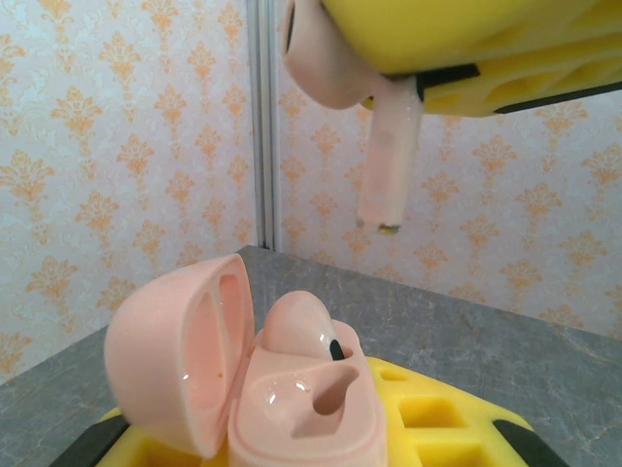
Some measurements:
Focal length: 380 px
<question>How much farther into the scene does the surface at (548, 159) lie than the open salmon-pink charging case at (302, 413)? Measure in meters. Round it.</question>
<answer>0.48 meters</answer>
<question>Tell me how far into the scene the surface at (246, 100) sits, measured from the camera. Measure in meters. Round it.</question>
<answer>0.70 meters</answer>
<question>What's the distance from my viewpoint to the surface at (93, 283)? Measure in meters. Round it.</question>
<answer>0.51 meters</answer>
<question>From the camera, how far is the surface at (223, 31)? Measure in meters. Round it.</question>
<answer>0.62 meters</answer>
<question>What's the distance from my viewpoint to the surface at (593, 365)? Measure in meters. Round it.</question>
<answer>0.46 meters</answer>
